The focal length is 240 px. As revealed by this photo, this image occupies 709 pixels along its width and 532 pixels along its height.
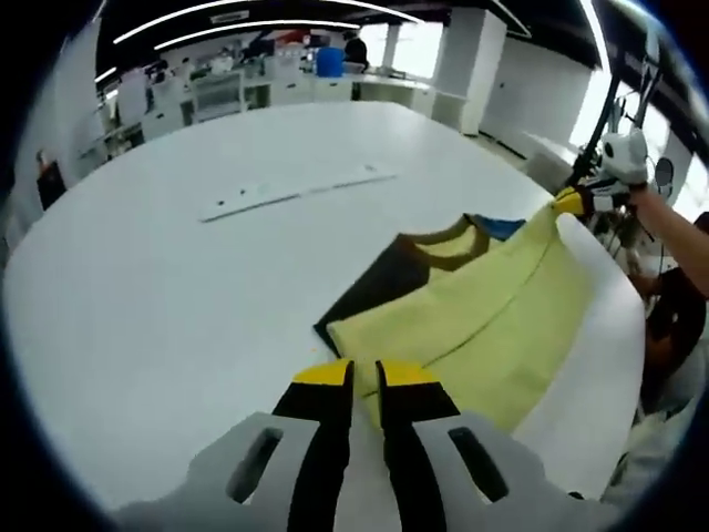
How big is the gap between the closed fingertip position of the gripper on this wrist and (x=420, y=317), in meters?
0.063

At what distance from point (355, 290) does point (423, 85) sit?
3.364m

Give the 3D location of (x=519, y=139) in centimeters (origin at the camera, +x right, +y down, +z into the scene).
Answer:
(288.8, -229.5, 323.6)

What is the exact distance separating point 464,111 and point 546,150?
7.689 feet

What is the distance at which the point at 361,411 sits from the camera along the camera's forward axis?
135mm

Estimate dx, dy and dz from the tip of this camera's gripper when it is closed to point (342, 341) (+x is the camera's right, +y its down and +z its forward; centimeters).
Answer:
(-1.2, 0.3, 2.6)

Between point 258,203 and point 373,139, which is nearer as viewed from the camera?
point 258,203

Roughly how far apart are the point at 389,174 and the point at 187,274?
0.307 meters

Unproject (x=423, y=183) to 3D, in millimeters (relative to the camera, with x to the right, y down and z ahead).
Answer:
(93, -123, 345)

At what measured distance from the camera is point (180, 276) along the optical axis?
0.589 ft

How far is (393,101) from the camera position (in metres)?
2.431

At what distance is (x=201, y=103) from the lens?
1198 mm

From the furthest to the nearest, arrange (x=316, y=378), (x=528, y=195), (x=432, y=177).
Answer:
(x=528, y=195), (x=432, y=177), (x=316, y=378)

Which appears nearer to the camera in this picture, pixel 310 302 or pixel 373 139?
pixel 310 302

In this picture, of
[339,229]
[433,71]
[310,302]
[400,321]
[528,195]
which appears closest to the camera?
[400,321]

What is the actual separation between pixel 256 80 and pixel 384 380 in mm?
2475

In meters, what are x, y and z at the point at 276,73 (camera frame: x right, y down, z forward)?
(-0.737, -1.581, 1.397)

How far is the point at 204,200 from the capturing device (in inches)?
10.18

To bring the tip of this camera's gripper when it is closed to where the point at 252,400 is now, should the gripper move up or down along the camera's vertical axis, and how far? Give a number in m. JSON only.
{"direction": "down", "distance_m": 0.045}

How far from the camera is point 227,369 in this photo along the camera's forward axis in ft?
0.452

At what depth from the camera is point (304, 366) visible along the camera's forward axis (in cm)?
15.1

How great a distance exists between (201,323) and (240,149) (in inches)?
14.28

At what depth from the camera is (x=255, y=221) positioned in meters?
0.242

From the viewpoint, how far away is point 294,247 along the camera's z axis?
223 mm

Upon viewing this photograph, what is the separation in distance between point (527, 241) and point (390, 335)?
0.233m

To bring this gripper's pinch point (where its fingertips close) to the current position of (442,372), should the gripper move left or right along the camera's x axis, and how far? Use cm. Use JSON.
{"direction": "right", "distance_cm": 5.6}

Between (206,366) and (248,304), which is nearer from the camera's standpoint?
(206,366)
